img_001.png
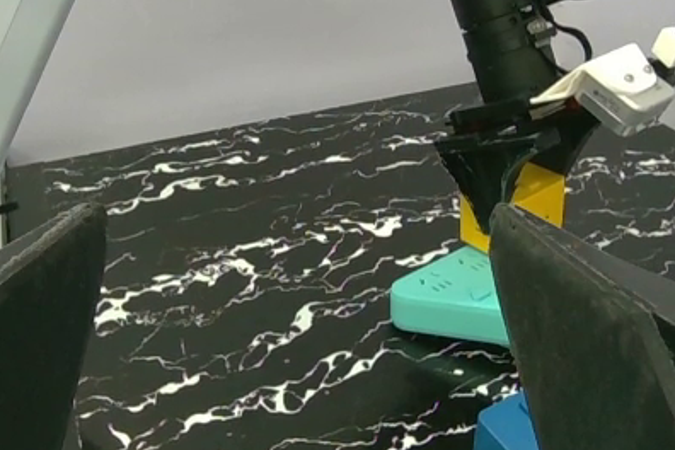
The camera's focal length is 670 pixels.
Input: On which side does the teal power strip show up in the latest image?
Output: right
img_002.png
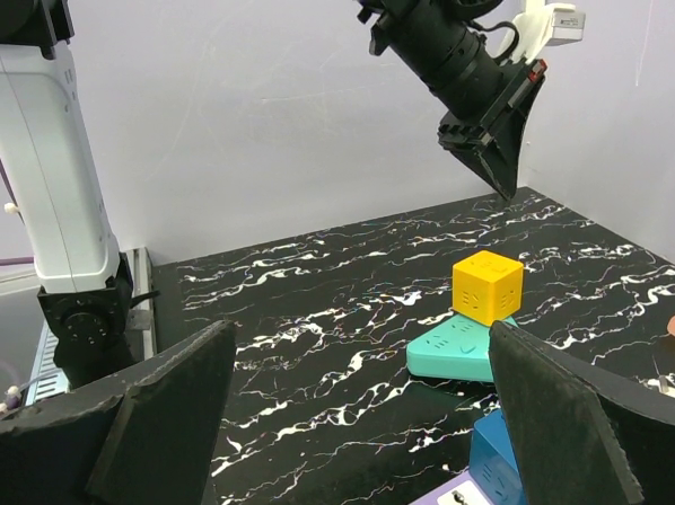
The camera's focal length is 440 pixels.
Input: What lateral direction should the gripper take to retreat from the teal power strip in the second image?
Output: left
